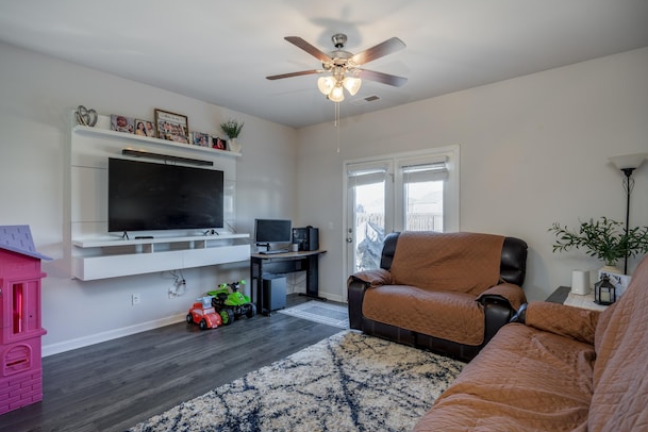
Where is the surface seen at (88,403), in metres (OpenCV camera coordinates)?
(-1.59, 1.27, 2.19)

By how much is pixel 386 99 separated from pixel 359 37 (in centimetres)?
147

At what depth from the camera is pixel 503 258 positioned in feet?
10.3

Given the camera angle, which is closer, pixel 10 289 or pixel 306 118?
pixel 10 289

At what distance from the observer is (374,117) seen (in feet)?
14.7

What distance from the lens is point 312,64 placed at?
307 cm

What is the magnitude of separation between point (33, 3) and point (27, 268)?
1817 mm

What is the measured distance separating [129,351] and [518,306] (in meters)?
3.44

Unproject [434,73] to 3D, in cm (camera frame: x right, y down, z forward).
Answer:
(112, -144, 328)

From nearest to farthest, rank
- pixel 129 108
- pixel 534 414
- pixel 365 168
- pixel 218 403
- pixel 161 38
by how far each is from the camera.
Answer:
pixel 534 414, pixel 218 403, pixel 161 38, pixel 129 108, pixel 365 168

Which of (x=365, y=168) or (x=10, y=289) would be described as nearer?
(x=10, y=289)

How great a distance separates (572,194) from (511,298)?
4.35ft

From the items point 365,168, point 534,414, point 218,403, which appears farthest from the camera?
point 365,168

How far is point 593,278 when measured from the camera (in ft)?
9.81

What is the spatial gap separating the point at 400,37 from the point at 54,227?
11.4 feet

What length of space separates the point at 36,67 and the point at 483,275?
454 cm

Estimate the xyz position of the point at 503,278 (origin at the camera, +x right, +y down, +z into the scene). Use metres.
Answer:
(1.73, 0.60, 3.14)

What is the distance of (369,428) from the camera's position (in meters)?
1.89

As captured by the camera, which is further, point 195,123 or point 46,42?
point 195,123

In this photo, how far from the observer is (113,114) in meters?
3.33

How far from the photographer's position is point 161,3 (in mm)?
2191

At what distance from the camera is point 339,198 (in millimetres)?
4835

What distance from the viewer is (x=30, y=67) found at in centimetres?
283
